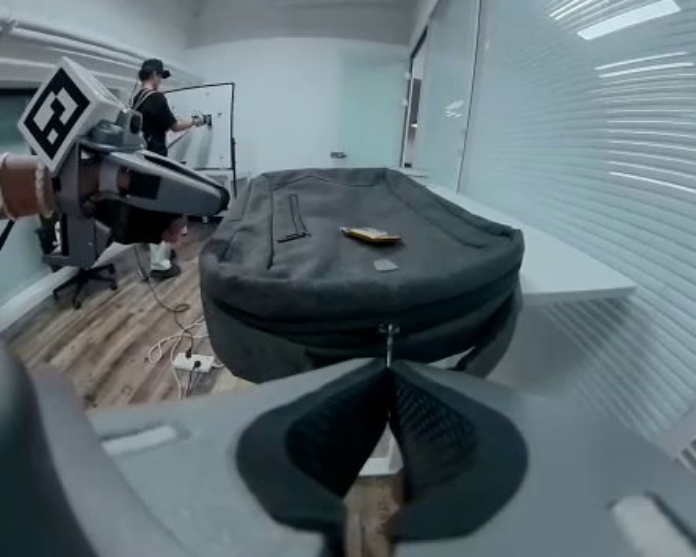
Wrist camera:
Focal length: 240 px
**Question:** State how much farther from the camera point <188, 149> is than point <431, 24>.
**Answer:** 1.0 metres

**Question:** Distance from point <287, 82> to point <196, 167>?
**Answer:** 1.5 metres

**Question:** Please verify whether the lens is less than 0.36 metres from point <463, 94>. Write 1 for yes and 0 for no.
**Answer:** 0

**Question:** From the camera, how far is point <287, 82>?
**Answer:** 2.4 metres

**Question:** How far does the camera sit from point <530, 65>?
**Answer:** 0.4 metres

